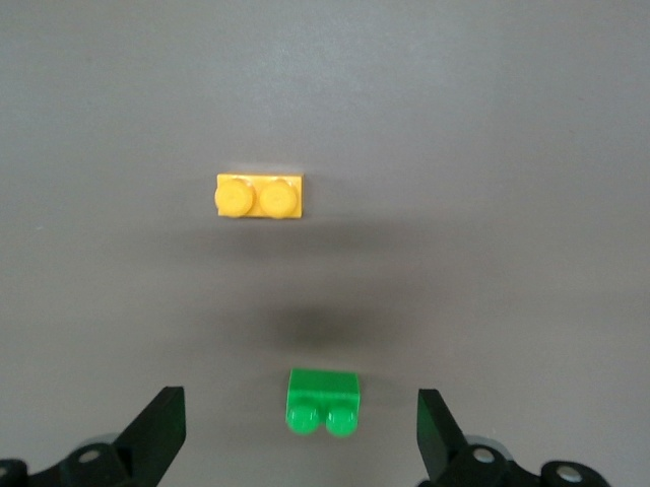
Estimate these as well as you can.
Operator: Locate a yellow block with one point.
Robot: x=259, y=196
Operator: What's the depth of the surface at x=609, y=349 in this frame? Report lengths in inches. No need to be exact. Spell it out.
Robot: fifteen inches
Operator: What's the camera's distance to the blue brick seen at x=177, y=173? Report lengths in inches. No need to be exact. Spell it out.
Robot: no blue brick in this image
